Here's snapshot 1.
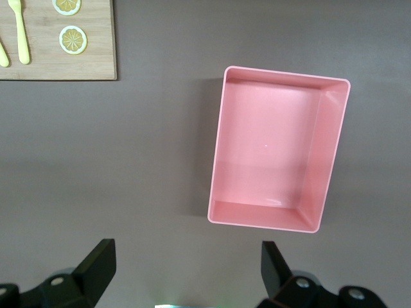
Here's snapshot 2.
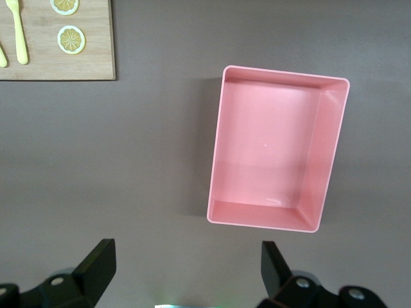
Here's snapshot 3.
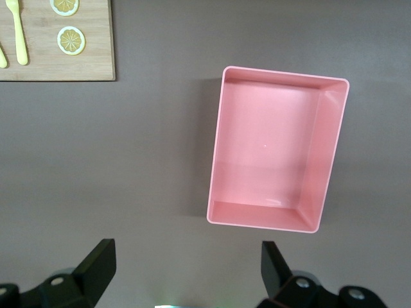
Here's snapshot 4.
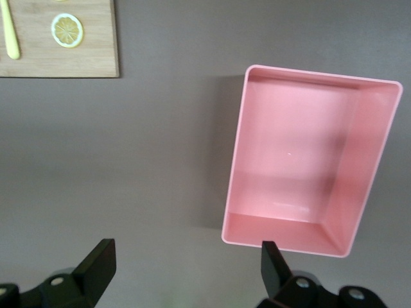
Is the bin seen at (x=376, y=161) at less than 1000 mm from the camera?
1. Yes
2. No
1.

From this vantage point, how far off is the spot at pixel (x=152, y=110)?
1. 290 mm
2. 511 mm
2.

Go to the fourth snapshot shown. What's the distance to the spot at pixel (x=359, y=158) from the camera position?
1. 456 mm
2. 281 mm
1.

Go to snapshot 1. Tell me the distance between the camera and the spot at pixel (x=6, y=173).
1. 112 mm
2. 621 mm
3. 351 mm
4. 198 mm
2.

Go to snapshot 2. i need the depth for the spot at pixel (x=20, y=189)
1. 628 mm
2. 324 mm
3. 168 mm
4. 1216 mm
1.

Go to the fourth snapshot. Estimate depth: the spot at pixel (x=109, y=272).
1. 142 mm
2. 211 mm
1.

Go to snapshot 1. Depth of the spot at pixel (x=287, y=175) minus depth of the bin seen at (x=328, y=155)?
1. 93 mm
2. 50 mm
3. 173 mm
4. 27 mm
1.

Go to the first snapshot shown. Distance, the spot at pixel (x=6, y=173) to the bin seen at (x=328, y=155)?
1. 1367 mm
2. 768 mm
2.

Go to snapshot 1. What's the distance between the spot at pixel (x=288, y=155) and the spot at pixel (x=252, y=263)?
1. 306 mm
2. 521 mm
1.

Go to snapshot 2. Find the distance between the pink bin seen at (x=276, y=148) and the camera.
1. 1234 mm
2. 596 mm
2.

